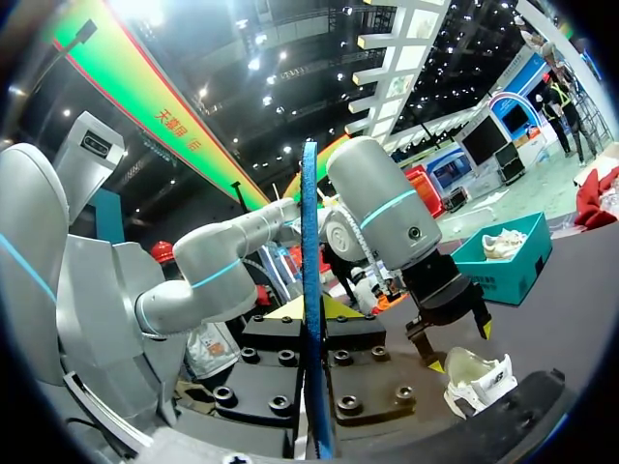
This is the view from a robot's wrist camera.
measured depth of the spot at pixel (232,166)	6.32 m.
measured depth of the spot at pixel (368,219)	0.25 m.
the spot at pixel (296,168)-the spot at pixel (254,124) closer to camera	The spot at pixel (254,124).
